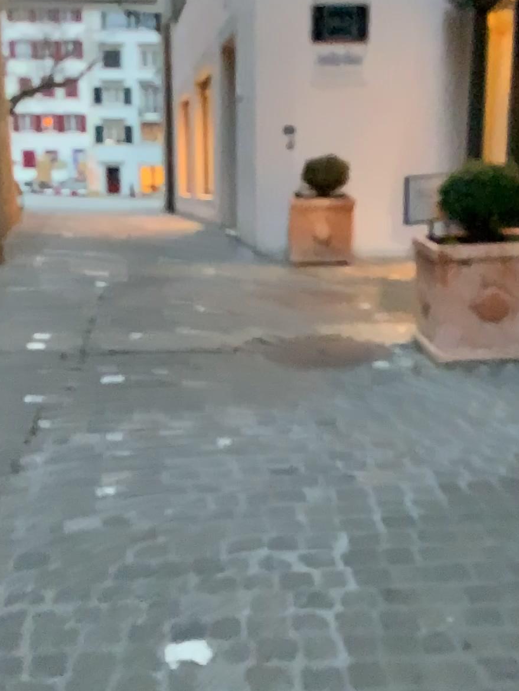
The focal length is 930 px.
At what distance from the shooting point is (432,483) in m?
3.02

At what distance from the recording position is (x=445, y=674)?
6.63 feet

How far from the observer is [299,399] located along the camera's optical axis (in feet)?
12.9

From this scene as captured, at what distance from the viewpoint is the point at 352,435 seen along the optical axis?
3481 millimetres

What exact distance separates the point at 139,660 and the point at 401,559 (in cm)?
80

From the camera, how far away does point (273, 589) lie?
94.0 inches

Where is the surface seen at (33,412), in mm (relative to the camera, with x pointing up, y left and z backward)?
(-278, 926, -3806)

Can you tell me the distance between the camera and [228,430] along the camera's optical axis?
11.7 feet

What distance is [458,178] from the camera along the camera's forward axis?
4593mm

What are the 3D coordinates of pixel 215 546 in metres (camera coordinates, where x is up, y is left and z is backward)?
(-0.57, 0.13, -2.63)

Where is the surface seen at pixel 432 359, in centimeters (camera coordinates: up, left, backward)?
(-7, -83, -449)

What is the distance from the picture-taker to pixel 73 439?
349 cm

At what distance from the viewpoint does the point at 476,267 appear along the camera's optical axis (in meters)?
4.34
